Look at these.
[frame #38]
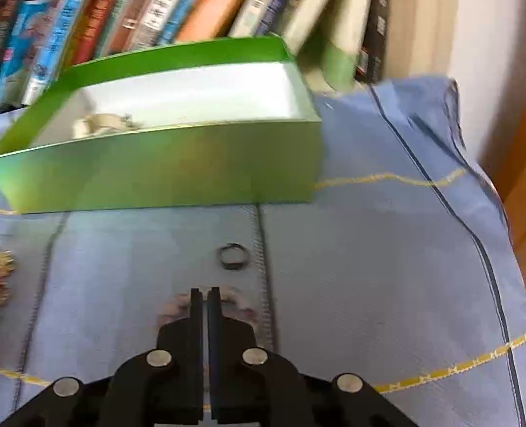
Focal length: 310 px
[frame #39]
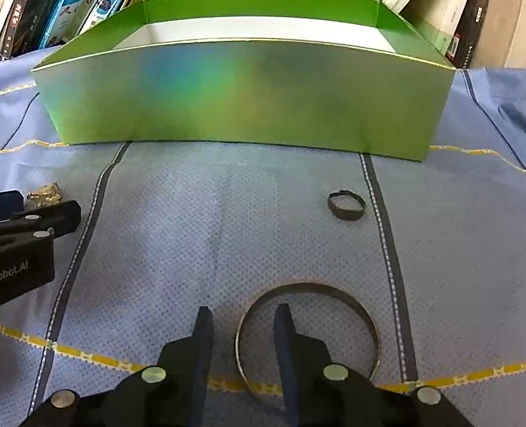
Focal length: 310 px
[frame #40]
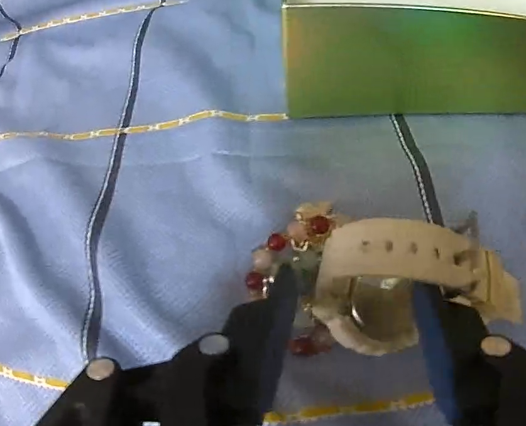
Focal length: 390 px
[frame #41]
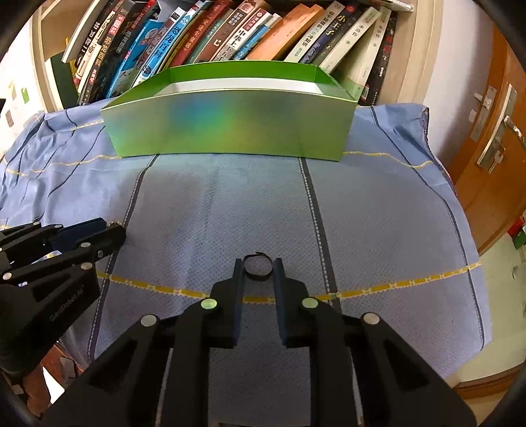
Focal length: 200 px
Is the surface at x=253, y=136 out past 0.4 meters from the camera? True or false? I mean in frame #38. false
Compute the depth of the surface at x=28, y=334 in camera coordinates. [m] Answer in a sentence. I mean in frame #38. The depth at the surface at x=28, y=334 is 0.153 meters.
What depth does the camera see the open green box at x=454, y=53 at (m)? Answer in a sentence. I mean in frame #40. By my estimate, the open green box at x=454, y=53 is 0.161 meters from the camera.
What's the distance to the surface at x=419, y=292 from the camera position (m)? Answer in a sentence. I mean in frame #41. The z-distance from the camera to the surface at x=419, y=292 is 0.110 meters.
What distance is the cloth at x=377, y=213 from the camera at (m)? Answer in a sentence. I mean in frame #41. The camera is separated from the cloth at x=377, y=213 by 0.161 meters.
